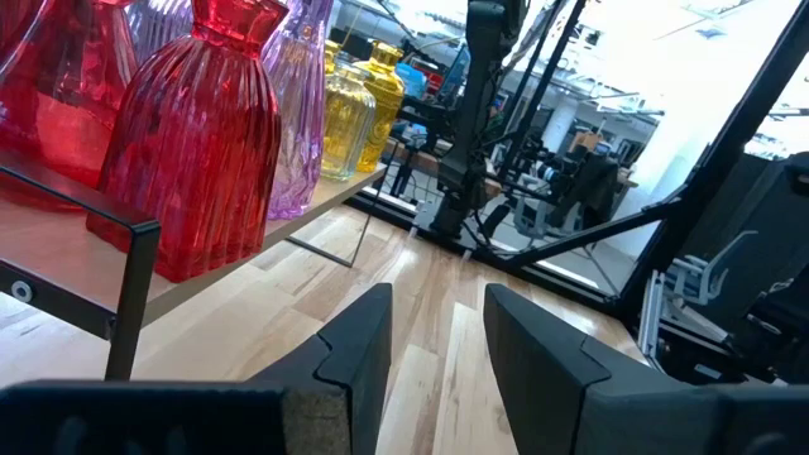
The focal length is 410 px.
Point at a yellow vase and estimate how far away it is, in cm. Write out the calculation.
Location: (383, 84)
Endpoints: (378, 41), (381, 153)
Size in the image = √((381 - 378)² + (153 - 41)²) = 112 px
Physical size ≈ 10.9 cm
Distance from the camera = focal length × physical size / size in the image = 410 × 10.9 / 112 = 39.9 cm
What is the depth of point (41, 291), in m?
0.135
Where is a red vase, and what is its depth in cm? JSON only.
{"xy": [190, 163], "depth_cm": 15.3}
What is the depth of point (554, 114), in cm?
455.2
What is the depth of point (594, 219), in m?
2.968
